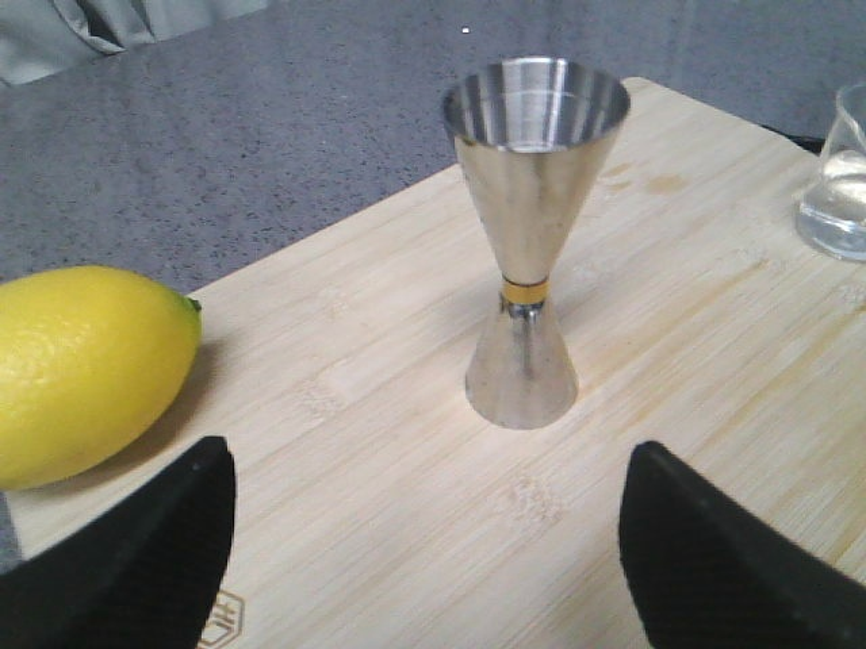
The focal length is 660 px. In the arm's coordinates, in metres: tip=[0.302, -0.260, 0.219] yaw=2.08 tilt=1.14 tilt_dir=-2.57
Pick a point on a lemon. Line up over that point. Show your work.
Lemon: pixel (98, 338)
Spot straight below the gripper: below the picture
Offset right in the picture ≈ -0.104 m
Offset up in the picture ≈ 0.074 m
Picture right, in the arm's axes = (cos(yaw), sin(yaw)) = (cos(2.08), sin(2.08)) = (-0.487, 0.873)
Picture up, in the arm's axes = (-sin(yaw), cos(yaw)) = (-0.873, -0.487)
Move = offset right × picture right + offset up × picture up = -0.104 × (-0.487, 0.873) + 0.074 × (-0.873, -0.487) = (-0.014, -0.127) m
New position = tip + move = (0.302, -0.260) + (-0.014, -0.127) = (0.288, -0.387) m
Distance to move = √((-0.014)² + (-0.127)²) = 0.128 m
Lined up already (within 0.02 m)? 0.128 ≥ 0.02, so no
